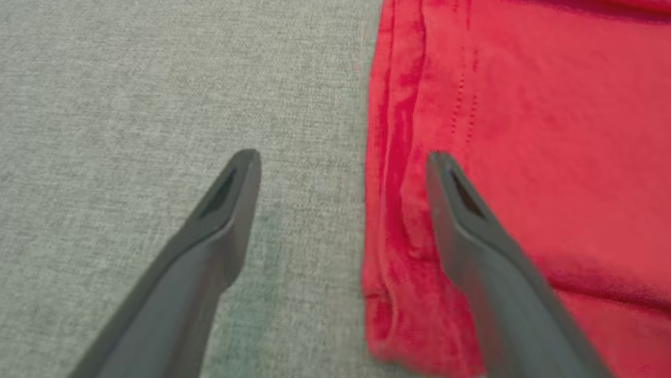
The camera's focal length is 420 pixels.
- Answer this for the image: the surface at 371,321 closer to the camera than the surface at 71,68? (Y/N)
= Y.
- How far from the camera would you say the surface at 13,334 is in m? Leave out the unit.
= 0.109
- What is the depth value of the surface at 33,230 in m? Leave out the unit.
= 0.123
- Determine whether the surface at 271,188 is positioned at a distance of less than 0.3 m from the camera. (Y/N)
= Y.
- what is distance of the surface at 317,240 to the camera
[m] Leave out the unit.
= 0.116
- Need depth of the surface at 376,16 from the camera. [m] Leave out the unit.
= 0.163
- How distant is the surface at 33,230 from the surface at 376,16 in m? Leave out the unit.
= 0.141
